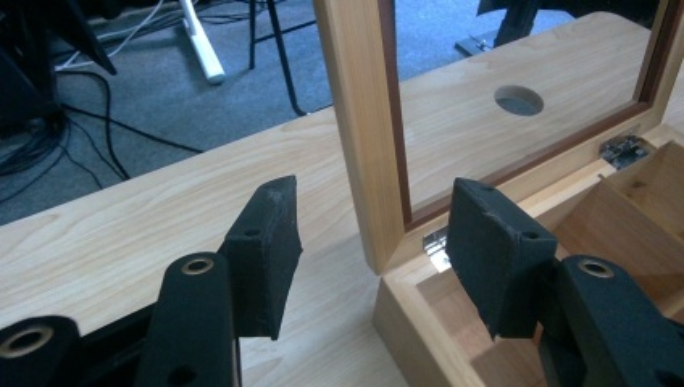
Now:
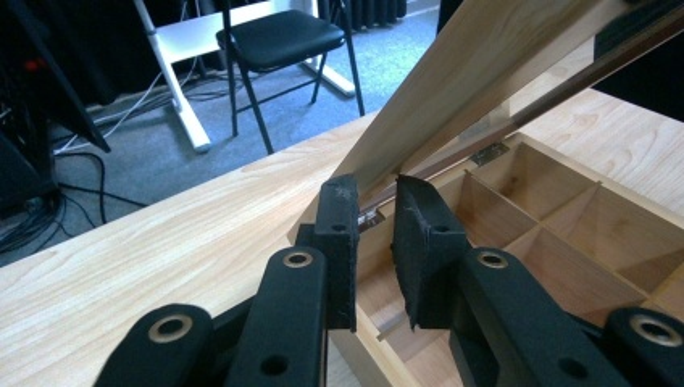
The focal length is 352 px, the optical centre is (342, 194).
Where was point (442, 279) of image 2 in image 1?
on the gripper
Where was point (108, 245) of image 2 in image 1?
[121, 213]
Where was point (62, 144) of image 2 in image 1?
[63, 60]
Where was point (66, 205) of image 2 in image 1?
[71, 129]
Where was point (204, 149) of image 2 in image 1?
[217, 80]
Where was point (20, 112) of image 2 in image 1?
[16, 19]
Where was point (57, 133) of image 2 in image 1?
[57, 46]
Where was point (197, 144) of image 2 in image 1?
[210, 74]
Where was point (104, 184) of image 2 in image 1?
[109, 110]
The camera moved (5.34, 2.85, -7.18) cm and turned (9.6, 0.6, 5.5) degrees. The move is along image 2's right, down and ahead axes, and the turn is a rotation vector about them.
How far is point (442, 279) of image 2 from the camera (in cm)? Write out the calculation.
In image 1: it moves with the camera, so can't triangulate
Depth by eye ≈ 7.8 cm
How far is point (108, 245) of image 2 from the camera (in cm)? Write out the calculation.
In image 1: (121, 213)
Lens distortion: small
Without the rotation = (121, 213) rotated by (-9.6, -0.6, -5.5) degrees = (115, 296)
Shift in y = 296 − 245 = 51 px
Pixels from centre = 296 − 194 = 102 px
Depth = (focal length × move down − pixels from centre × move ahead) ÷ shift = (352 × 2.85 − 102 × (-7.18)) ÷ 51 = (1003.2 − (-732.36)) ÷ 51 = 1735.56 ÷ 51 = 34.0 cm
